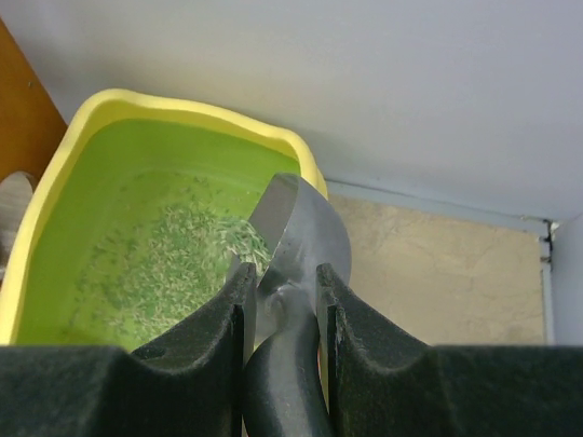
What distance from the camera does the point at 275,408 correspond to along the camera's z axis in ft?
0.30

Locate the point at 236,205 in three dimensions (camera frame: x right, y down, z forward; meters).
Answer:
(-0.068, -0.016, 0.529)

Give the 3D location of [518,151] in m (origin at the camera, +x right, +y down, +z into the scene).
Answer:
(0.242, -0.071, 0.450)

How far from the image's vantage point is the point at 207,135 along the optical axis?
486 mm

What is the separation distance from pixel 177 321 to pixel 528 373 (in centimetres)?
47.5

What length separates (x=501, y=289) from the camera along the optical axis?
533 mm

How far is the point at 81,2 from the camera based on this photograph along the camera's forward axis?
37.4cm

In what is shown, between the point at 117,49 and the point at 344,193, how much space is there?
1.031 ft

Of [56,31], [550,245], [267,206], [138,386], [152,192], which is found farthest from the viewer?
[550,245]

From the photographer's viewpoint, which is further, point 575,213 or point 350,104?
point 575,213

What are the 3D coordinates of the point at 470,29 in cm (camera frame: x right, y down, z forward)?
(13.7, -14.5, 32.5)

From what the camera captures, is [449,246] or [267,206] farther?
[449,246]

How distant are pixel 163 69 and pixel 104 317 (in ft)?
0.91

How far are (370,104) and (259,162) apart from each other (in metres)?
0.15

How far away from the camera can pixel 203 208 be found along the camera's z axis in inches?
20.66

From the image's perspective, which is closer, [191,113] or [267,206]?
[267,206]

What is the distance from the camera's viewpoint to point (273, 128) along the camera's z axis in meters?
0.41

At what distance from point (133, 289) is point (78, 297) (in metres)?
0.06

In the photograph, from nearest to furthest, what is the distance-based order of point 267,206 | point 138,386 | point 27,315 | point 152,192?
point 138,386, point 267,206, point 27,315, point 152,192

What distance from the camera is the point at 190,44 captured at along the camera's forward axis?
398mm

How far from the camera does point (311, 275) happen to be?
0.506 ft

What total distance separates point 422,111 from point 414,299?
0.745 feet

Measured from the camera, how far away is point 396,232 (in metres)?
0.55
